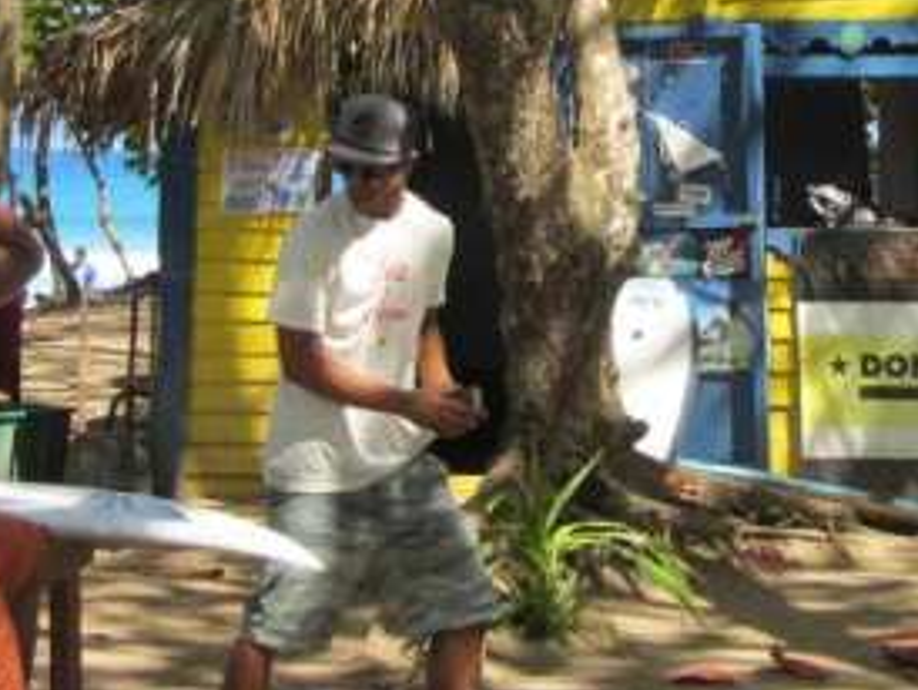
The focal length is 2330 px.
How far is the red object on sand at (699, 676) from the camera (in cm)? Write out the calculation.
Endpoints: (668, 676), (739, 676)
Actual size: about 19.8 cm
Apparent size = 739 - 668 = 71 px
Depth = focal length * actual size / apparent size = 2330 * 19.8 / 71 = 649.8 cm
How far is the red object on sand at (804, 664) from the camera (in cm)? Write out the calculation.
Endpoints: (768, 653), (831, 676)
Actual size: about 19.1 cm
Apparent size = sqrt((831 - 768)^2 + (676 - 653)^2) = 67 px
Depth = focal length * actual size / apparent size = 2330 * 19.1 / 67 = 664.2 cm
